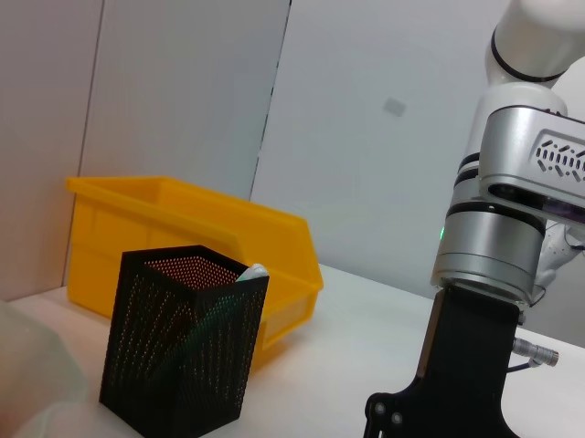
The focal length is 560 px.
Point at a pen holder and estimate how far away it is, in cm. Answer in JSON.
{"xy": [186, 321], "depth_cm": 33.2}
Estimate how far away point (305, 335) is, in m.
0.582
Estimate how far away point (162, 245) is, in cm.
47.7
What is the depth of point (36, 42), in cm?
47.0
